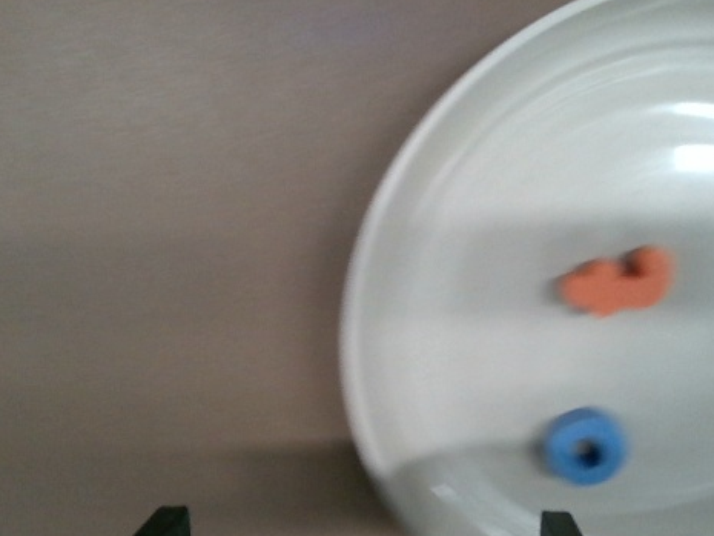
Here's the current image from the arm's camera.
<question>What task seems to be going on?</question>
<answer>The gripper seems to be picking up or placing small objects on a plate.</answer>
<question>How far away from the viewer does point column 524, row 364 sit in centimeters?</question>
<answer>18.3 cm.</answer>
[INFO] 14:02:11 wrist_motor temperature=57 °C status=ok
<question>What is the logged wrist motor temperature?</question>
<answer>57 °C</answer>
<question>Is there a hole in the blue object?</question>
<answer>Yes, the blue object has a hole in its middle.</answer>
<question>Please tell me the depth of the beige plate at column 452, row 214 as seen from the camera. Measure in centimeters.</question>
<answer>17.1 cm.</answer>
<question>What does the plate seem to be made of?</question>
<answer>It seems to be made of a glossy material, such as ceramic or plastic.</answer>
